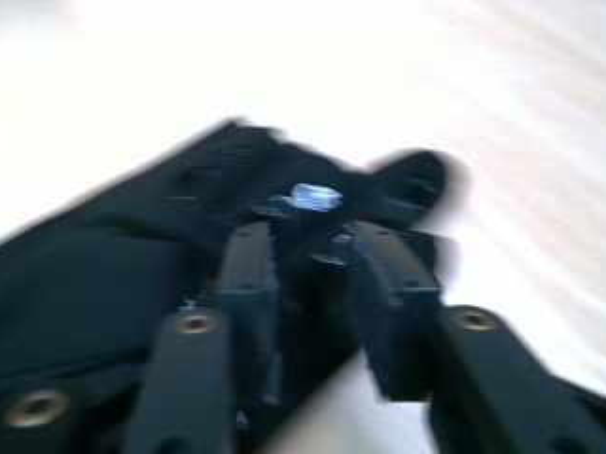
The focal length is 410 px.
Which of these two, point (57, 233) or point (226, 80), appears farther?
point (226, 80)

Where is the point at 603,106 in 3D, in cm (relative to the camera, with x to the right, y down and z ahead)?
(13.5, -5.4, 19.5)

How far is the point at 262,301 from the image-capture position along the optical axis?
2.86 inches

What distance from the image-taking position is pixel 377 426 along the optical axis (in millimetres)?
121

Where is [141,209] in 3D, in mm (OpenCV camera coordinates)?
(-53, -6, 131)

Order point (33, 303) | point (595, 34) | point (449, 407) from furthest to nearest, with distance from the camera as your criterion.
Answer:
point (595, 34), point (33, 303), point (449, 407)

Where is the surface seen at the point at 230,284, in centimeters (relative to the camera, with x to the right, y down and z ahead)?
(-1.3, 1.0, 7.3)

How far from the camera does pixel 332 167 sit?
14.2cm

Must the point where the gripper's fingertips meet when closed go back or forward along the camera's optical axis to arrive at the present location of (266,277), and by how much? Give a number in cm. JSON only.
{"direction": "back", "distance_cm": 3.5}

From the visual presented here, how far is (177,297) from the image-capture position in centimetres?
11.7

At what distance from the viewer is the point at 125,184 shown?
14.1cm

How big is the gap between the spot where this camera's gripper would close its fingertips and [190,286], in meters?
0.036

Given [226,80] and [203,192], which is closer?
[203,192]

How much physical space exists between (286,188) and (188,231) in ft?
0.112

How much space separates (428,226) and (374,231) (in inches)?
2.60

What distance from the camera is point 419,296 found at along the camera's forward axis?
71mm

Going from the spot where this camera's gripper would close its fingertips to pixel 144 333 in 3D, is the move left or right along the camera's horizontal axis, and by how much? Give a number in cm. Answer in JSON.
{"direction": "left", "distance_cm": 4.3}

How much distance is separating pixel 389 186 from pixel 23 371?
0.117 m

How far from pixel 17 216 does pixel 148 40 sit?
101 mm

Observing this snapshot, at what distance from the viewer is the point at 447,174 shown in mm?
156

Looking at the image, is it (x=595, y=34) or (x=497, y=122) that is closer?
(x=497, y=122)

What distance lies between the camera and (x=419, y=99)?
18.6 centimetres

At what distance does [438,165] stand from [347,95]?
0.183 feet

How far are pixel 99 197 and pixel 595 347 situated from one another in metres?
0.172

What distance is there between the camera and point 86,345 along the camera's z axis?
102 millimetres

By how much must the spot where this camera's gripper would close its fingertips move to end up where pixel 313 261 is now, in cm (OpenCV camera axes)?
(0.2, 0.1, 0.4)

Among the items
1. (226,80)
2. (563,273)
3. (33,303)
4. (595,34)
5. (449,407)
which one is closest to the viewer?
(449,407)
